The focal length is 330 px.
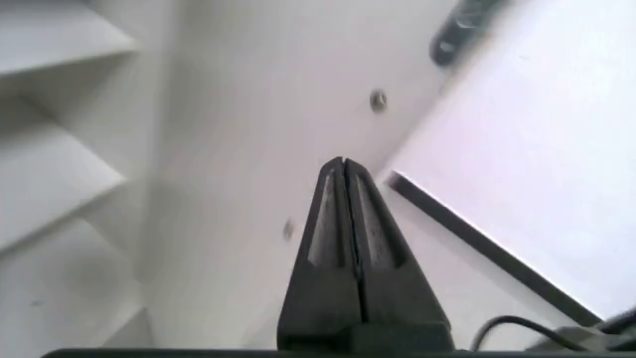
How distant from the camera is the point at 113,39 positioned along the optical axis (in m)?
0.278

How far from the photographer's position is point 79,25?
0.246 metres
